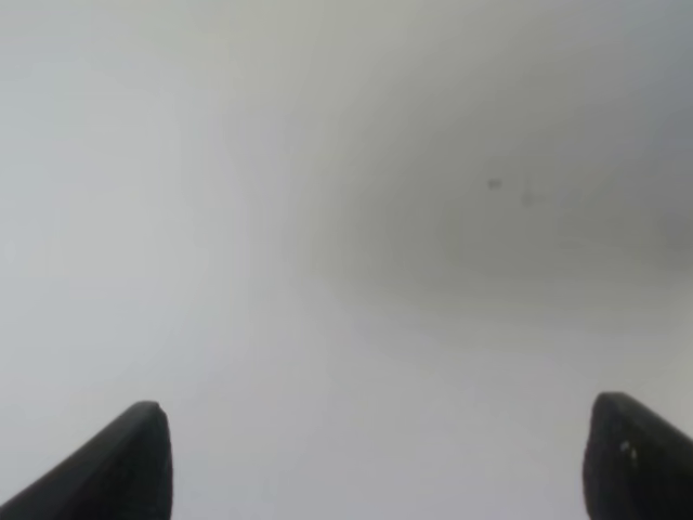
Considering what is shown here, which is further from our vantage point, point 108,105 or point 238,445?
point 238,445

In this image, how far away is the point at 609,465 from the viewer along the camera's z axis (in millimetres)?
101

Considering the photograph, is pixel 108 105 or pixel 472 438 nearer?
pixel 108 105

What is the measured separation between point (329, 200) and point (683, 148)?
0.087 m

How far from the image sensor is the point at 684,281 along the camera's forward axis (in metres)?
0.171

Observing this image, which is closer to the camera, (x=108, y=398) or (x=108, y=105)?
(x=108, y=105)

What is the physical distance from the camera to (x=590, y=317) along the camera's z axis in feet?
0.578

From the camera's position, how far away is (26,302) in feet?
0.610

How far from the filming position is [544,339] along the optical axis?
0.589ft

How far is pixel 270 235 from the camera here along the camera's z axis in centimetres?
17.5

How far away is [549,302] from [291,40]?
0.094 metres

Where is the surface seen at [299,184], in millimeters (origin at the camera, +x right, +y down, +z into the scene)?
(-12, -19, 169)

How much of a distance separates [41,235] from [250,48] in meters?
0.077

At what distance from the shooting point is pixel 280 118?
16.4 centimetres

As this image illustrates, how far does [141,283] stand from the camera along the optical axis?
0.597 feet

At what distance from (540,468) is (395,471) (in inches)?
1.66

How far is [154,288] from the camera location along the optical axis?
182 mm

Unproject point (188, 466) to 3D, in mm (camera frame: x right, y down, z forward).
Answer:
(-47, 64, 201)

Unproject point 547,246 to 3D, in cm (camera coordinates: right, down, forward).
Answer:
(5.2, -0.3, 17.0)

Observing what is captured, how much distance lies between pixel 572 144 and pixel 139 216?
4.40 inches

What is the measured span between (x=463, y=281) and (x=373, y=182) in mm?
36
